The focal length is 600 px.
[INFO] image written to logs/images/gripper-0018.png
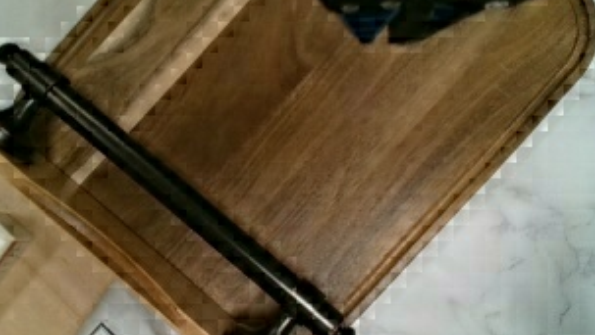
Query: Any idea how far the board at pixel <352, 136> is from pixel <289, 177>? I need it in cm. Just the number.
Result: 5.6
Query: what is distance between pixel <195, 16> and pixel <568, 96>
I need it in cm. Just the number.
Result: 28.9
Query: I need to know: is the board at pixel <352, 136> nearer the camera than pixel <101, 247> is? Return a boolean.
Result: False
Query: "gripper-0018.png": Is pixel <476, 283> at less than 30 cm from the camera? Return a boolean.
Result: False
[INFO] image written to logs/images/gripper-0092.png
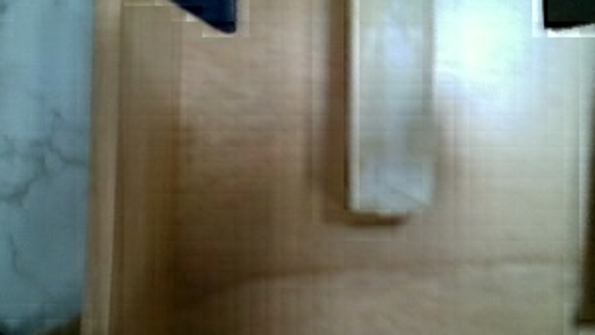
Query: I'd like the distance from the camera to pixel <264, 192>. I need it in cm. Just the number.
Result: 25.9
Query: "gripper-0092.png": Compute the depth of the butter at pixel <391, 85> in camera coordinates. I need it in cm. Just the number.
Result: 23.0
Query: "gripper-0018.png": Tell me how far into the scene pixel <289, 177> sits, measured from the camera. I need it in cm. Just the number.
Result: 45.6
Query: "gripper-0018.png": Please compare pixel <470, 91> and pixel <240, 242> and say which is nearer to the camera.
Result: pixel <240, 242>
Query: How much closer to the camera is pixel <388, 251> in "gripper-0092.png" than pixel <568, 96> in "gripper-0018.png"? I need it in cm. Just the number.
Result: 21.2
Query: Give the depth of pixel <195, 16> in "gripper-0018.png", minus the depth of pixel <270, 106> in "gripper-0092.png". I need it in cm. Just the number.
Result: 21.2
